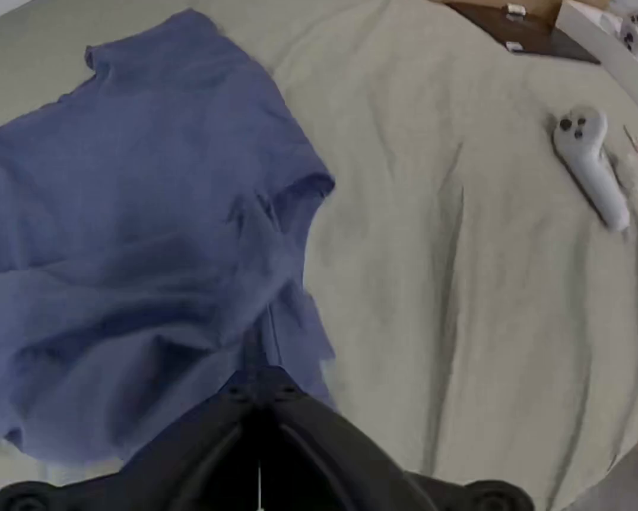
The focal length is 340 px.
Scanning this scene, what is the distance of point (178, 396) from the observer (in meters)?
0.150

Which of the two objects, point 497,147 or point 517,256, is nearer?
point 517,256

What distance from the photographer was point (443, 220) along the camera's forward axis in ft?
0.761

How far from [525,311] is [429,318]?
7.4 centimetres

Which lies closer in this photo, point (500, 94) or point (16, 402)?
point (16, 402)

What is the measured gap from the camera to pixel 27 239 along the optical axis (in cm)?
19.0

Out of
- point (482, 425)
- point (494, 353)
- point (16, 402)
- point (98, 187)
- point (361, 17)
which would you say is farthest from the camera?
point (361, 17)

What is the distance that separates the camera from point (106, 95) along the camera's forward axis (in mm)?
260

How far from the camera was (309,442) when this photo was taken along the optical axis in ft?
0.231

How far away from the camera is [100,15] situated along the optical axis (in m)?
0.383

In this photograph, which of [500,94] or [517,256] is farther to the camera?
[500,94]

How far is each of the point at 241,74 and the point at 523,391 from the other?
334 mm

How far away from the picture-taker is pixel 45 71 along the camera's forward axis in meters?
0.307

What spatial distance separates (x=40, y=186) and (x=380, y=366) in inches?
11.55

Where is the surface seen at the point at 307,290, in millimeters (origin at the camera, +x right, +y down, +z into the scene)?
(-6, 21, 199)

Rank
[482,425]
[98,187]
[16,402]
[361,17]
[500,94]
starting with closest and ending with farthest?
[16,402], [482,425], [98,187], [500,94], [361,17]

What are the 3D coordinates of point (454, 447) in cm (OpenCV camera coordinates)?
(8.0, 10.7, 16.4)

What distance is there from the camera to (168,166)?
0.230m

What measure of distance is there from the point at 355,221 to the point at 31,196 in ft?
0.856

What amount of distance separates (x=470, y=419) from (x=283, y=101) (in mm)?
272

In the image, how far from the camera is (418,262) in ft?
0.708

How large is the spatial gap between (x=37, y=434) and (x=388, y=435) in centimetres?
19.0

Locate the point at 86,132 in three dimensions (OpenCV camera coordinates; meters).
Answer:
(-0.207, -0.111, 0.240)
